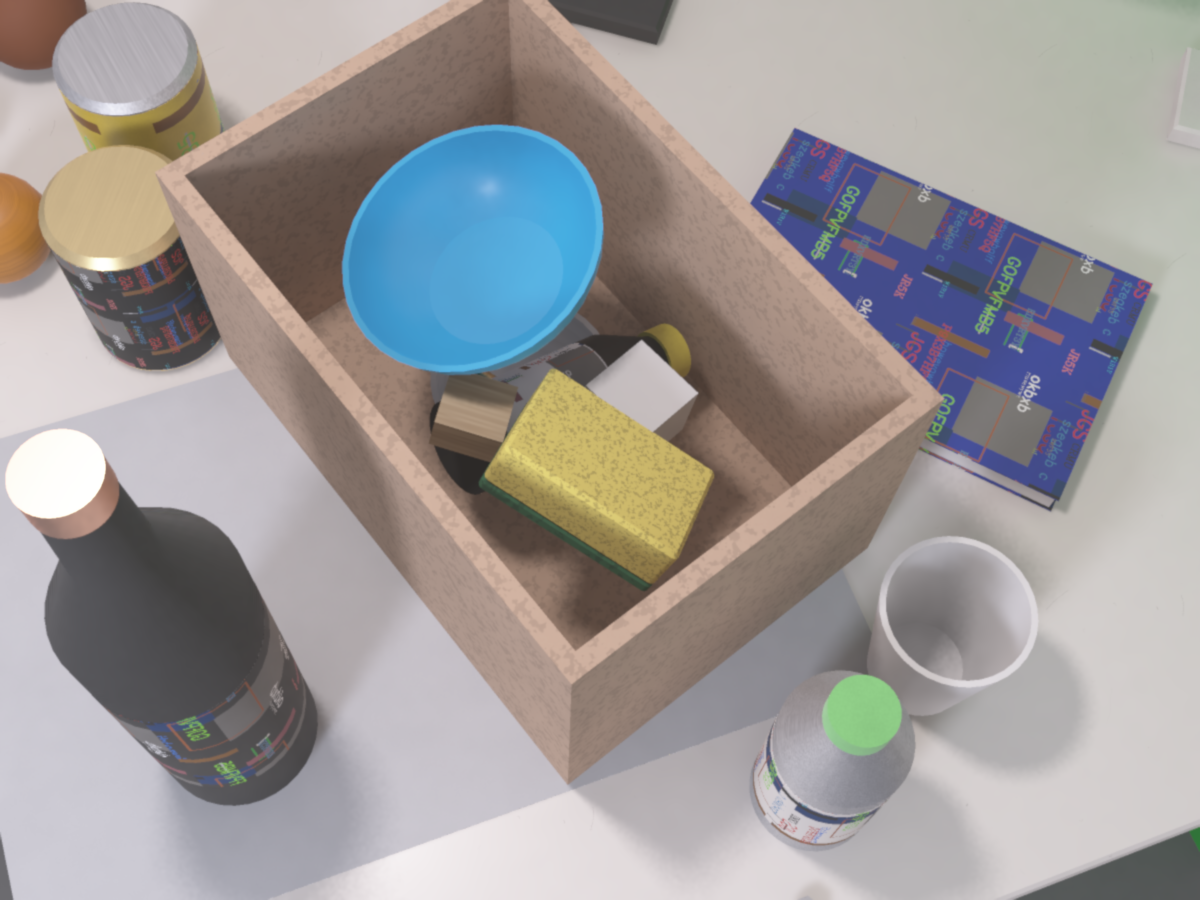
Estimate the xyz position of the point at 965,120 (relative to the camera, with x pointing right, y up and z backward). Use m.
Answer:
(0.221, 0.199, -0.907)

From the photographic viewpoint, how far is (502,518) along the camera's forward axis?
78.2 cm

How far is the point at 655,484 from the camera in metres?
0.650

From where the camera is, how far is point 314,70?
90.9 centimetres

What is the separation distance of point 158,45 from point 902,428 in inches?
17.10

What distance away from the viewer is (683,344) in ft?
2.513

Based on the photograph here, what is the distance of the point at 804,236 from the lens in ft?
2.785

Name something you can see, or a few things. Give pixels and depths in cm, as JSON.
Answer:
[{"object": "cup", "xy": [950, 623], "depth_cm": 75.2}, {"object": "block", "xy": [473, 415], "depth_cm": 66.9}]

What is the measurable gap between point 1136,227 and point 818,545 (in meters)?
0.332

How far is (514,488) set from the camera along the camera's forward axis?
2.096ft

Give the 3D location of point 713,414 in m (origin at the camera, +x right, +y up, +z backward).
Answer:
(0.062, 0.019, -0.812)

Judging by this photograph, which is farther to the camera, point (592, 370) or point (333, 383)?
point (592, 370)

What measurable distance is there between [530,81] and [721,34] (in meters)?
0.211

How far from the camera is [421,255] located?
71.2 centimetres

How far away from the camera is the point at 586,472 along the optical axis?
2.087 feet

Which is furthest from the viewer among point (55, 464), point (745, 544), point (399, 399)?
point (399, 399)

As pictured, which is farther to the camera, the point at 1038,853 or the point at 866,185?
the point at 866,185

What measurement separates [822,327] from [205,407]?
34.5 centimetres
